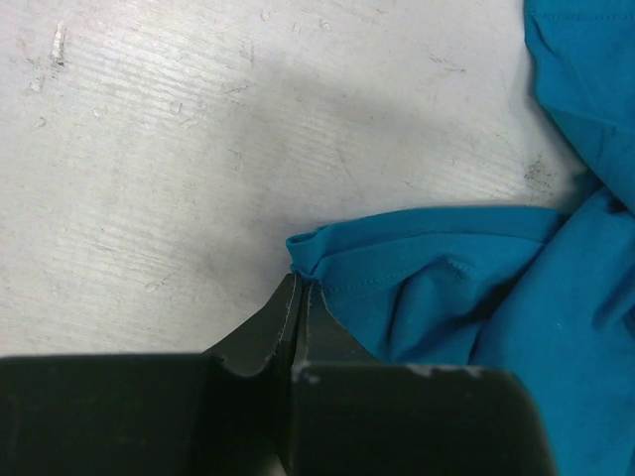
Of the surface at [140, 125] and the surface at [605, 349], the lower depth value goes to the surface at [140, 125].
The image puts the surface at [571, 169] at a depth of 6.8 inches.
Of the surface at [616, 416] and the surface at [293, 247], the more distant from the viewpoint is the surface at [616, 416].
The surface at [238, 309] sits 6.6 inches from the camera.
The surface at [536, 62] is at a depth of 6.2 inches.
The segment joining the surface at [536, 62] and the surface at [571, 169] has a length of 2.0 inches.
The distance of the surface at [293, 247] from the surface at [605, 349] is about 5.8 inches.
